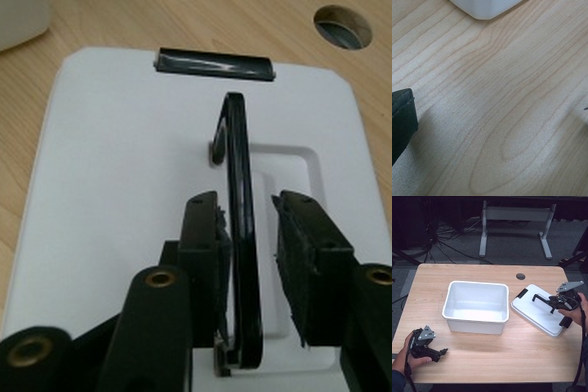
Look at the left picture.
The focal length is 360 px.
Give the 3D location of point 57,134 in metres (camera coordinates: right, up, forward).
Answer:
(-0.067, 0.030, 0.177)

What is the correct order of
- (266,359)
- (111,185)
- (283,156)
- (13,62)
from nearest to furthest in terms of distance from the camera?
(266,359) → (111,185) → (283,156) → (13,62)

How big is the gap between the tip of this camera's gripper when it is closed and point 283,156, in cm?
9.1

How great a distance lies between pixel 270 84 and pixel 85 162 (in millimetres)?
113

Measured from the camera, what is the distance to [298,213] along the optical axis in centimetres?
8.9

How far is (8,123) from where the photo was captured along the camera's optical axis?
8.15 inches

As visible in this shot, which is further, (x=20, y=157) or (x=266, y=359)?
(x=20, y=157)

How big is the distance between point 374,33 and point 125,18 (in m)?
0.195

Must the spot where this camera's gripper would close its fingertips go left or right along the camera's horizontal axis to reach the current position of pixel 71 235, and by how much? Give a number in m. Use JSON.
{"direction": "left", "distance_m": 0.070}

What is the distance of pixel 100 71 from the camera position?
0.642 ft

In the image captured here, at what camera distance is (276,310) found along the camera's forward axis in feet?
0.511

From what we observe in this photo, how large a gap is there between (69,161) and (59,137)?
14 mm

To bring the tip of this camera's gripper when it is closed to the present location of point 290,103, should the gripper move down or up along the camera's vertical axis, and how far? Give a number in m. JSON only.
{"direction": "up", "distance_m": 0.060}

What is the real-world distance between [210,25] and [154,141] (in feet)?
0.415

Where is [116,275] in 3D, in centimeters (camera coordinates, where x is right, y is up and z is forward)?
(-3.3, -3.4, 15.3)

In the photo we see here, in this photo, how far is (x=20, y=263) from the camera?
0.151m

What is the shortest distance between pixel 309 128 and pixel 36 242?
0.489 ft

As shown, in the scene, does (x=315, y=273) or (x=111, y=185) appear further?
(x=111, y=185)

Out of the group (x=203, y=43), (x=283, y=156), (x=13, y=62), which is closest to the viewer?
(x=283, y=156)

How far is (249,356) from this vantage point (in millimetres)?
83

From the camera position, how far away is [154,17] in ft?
0.834

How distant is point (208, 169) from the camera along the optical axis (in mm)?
179

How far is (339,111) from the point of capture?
0.666 ft

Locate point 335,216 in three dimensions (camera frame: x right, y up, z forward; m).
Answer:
(0.071, -0.010, 0.176)

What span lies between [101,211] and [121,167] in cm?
2.4

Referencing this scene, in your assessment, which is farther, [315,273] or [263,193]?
[263,193]

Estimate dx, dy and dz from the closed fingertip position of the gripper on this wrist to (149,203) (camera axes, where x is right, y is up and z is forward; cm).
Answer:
(-3.7, 0.3, 5.6)
